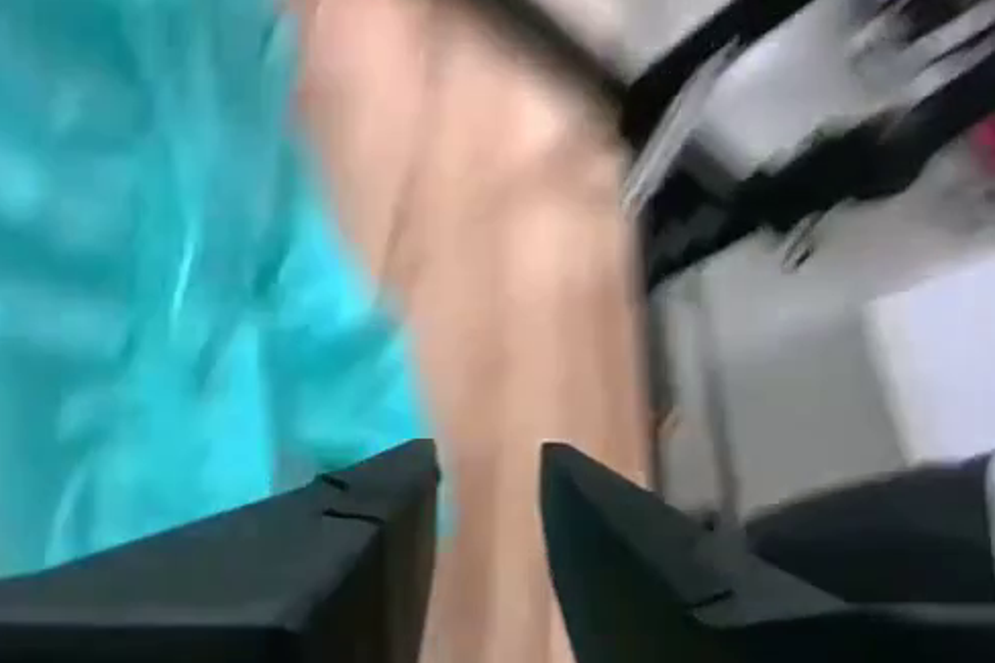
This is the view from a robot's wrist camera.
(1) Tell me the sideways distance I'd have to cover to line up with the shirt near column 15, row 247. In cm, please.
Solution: 18 centimeters left or so.
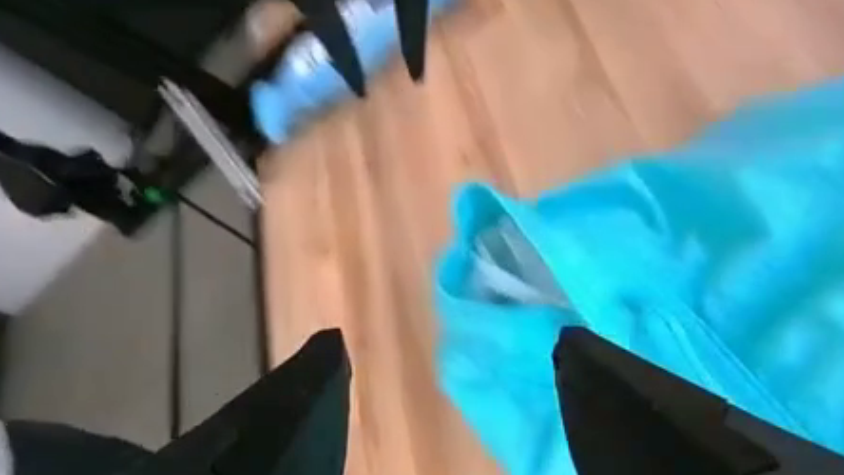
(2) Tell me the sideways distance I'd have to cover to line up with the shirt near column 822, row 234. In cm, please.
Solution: 17 centimeters right or so.
